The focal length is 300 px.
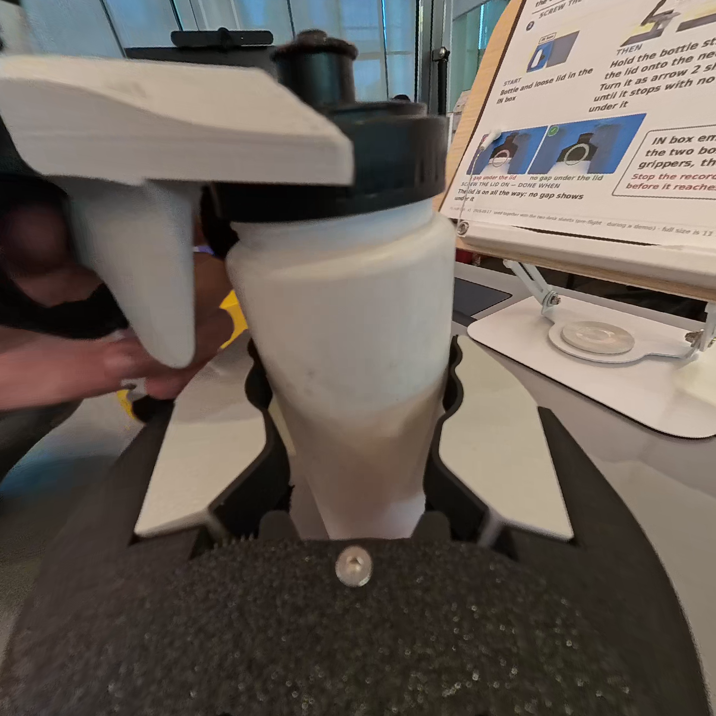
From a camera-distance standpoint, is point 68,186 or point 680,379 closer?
point 68,186

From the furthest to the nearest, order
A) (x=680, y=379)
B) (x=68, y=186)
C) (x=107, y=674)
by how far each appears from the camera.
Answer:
(x=680, y=379)
(x=68, y=186)
(x=107, y=674)

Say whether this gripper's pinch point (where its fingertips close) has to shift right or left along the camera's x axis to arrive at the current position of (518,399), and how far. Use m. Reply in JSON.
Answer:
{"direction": "right", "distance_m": 0.048}

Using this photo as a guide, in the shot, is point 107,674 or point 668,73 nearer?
point 107,674

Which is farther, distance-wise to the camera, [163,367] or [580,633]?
[163,367]

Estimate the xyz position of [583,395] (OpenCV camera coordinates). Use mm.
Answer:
(202, 33, 268)

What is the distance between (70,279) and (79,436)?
0.33 metres

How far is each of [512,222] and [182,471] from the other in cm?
28.7

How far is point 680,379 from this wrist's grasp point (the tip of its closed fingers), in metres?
0.31

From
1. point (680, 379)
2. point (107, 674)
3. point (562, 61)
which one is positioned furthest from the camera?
point (680, 379)

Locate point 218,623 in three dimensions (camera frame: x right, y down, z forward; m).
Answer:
(-0.020, 0.038, 0.043)

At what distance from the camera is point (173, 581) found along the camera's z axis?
0.155 ft

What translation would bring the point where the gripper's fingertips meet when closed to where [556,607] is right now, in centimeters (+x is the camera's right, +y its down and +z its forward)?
(3.0, 4.8, -9.8)

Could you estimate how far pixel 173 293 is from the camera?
6.6cm

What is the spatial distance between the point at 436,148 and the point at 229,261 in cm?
5.8

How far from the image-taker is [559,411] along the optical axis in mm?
257

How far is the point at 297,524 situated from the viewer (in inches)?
8.12

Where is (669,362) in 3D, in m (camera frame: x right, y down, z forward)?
(0.292, 0.004, 0.282)

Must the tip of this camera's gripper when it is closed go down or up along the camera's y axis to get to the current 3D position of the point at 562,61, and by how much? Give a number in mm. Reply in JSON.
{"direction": "up", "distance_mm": 223}

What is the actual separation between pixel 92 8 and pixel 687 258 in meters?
5.72

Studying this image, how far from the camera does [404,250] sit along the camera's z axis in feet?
0.23

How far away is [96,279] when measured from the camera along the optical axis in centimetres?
8.7

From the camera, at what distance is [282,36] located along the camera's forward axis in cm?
409.7

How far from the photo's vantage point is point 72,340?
4.61 inches

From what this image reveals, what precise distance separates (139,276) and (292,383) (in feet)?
0.15

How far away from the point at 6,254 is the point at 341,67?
0.282ft

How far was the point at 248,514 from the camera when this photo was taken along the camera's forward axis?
0.221 ft
